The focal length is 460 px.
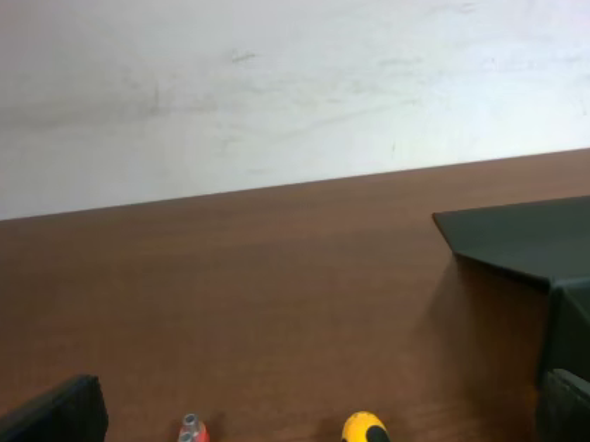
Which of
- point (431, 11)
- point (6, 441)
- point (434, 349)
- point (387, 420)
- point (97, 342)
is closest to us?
point (6, 441)

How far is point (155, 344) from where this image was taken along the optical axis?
381 millimetres

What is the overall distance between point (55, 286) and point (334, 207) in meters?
0.317

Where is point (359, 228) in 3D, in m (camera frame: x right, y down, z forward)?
(0.073, 0.009, 0.509)

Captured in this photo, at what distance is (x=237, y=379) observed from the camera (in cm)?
33.5

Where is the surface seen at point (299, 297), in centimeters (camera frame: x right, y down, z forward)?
(0.4, 7.0, 41.2)

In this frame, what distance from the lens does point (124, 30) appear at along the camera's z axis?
0.551 meters

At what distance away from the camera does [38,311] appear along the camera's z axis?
17.53 inches

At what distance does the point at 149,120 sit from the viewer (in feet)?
1.969

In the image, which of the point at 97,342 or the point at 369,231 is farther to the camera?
the point at 369,231

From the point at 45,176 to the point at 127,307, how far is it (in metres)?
0.299

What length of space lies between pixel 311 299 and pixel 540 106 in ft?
1.434

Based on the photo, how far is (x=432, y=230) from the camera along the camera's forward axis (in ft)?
1.604

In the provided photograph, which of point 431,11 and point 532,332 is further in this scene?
point 431,11

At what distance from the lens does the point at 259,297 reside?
16.54 inches

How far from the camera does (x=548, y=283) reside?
0.863 ft

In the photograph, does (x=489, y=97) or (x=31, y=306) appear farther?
(x=489, y=97)

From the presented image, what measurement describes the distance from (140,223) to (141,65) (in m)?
0.193

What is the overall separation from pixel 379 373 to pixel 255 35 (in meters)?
0.419

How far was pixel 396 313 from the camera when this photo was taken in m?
0.376

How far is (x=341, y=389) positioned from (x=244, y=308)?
0.421 feet

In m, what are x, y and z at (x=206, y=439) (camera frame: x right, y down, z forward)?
(-0.055, 0.136, 0.282)

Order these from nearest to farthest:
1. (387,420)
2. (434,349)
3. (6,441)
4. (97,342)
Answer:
(6,441)
(387,420)
(434,349)
(97,342)
